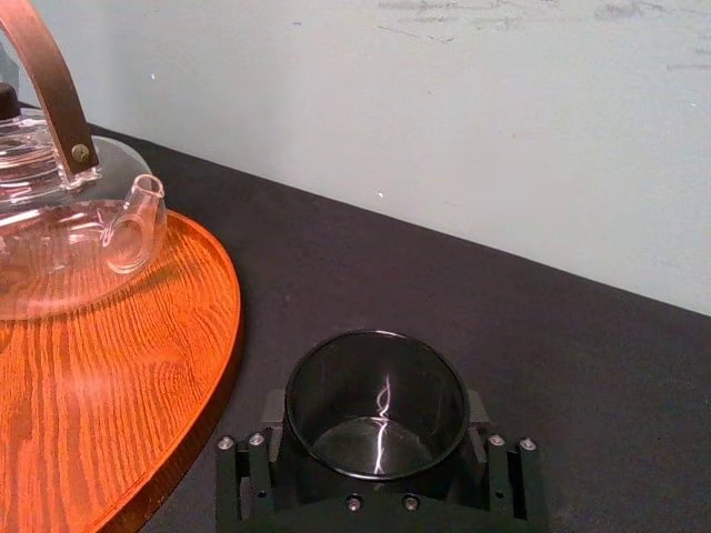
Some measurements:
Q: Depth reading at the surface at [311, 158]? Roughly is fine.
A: 41 centimeters from the camera.
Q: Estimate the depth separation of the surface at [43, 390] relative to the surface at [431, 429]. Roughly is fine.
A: 4 centimeters behind.
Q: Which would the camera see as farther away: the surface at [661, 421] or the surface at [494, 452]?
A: The surface at [661, 421] is the farther one.
